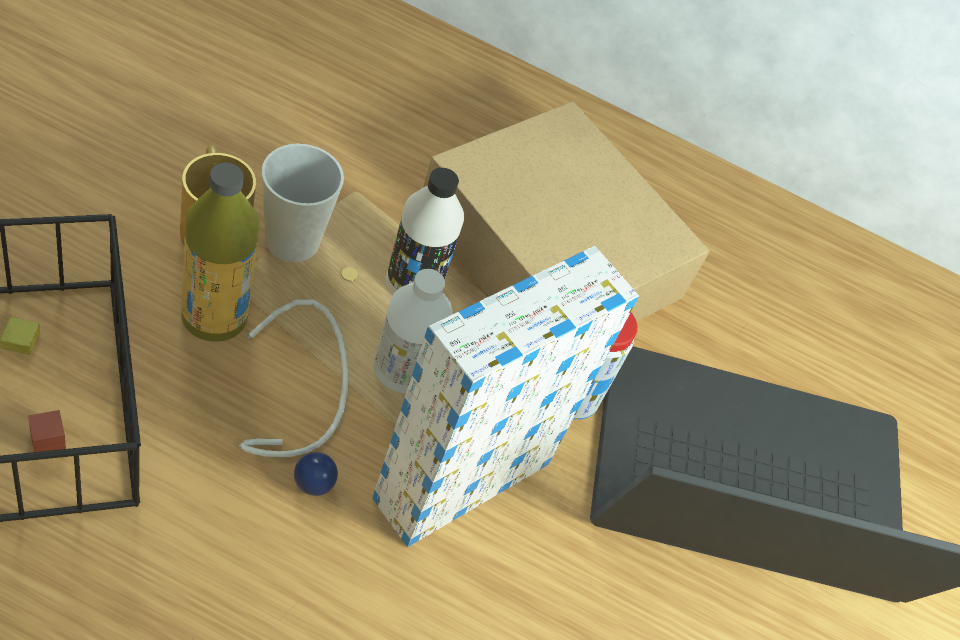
**Question:** So how far is pixel (399,534) from the bottle at pixel (409,327), in centimetres? A rough figure will do.
**Answer:** Approx. 20 cm.

**Question:** Is the separation between the cup at pixel (300,183) and the camera under 270 cm? Reply YES or NO.
**Answer:** YES.

**Question:** Find the distance between the laptop at pixel (767,460) and the camera. [centimetres] A rough figure will do.
**Answer:** Approx. 138 cm.

**Question:** how far the box at pixel (566,209) from the cup at pixel (300,183)
[centimetres] A rough figure will do.
**Answer:** Approx. 30 cm.

**Question:** Need depth of the box at pixel (566,209) from the camera. [centimetres] A rough figure will do.
**Answer:** Approx. 142 cm.

**Question:** Could you figure out which of pixel (35,10) and the bottle at pixel (409,327) is farther away?
**Answer:** Pixel (35,10).

**Question:** What distance separates the laptop at pixel (767,460) from pixel (412,449), in centimetres? A rough figure will do.
**Answer:** Approx. 44 cm.

